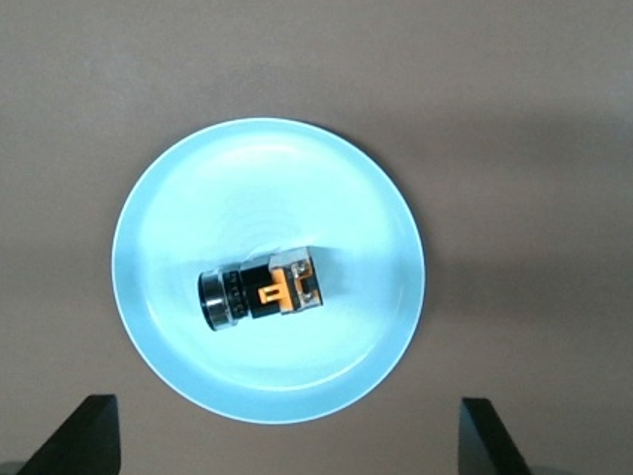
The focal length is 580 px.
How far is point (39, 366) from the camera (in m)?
0.38
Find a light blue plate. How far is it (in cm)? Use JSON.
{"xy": [247, 188], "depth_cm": 34.1}
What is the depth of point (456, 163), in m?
0.34
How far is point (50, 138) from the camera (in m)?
0.35
